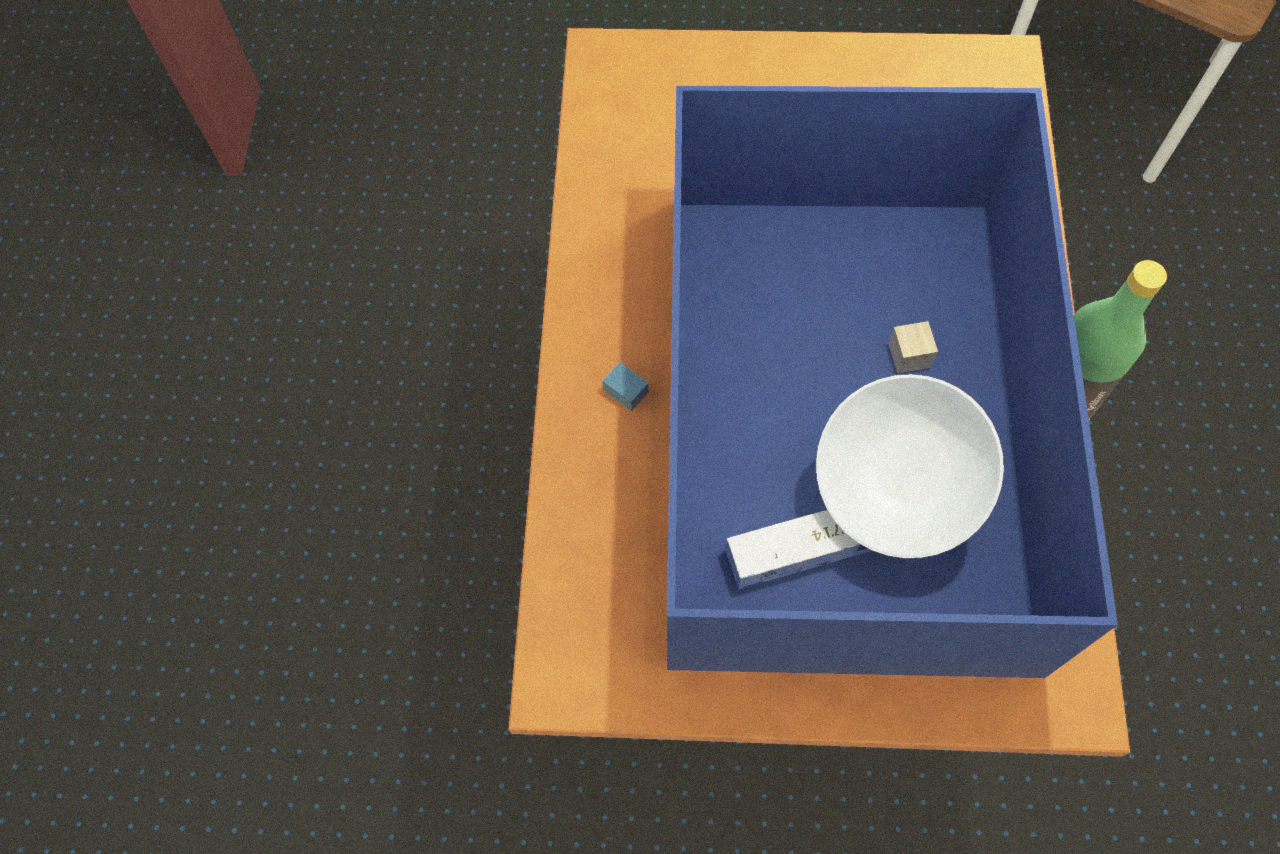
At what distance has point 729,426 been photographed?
1.367 m

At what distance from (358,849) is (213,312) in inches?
45.28

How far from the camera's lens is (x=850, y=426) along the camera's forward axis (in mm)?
1270

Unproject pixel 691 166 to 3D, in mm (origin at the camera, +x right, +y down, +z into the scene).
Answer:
(62, -315, 1421)

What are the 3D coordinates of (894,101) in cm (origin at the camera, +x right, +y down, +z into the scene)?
(28.2, -36.1, 130.4)

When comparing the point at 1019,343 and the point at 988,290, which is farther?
the point at 988,290

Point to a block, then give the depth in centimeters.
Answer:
(625, 386), 136.6 centimeters

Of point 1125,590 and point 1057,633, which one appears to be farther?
point 1125,590

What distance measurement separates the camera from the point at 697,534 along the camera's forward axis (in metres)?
1.314

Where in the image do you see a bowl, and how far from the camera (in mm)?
(909, 466), 1274 mm

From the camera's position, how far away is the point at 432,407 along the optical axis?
93.93 inches

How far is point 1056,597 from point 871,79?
0.753 m

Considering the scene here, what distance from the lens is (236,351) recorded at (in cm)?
244.9

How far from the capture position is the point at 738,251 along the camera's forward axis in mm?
1465

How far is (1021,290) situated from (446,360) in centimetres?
138.1

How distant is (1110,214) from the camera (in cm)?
253.9

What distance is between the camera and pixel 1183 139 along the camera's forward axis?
2.615 metres

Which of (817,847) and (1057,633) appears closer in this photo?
(1057,633)

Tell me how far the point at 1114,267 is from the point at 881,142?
132.8 centimetres
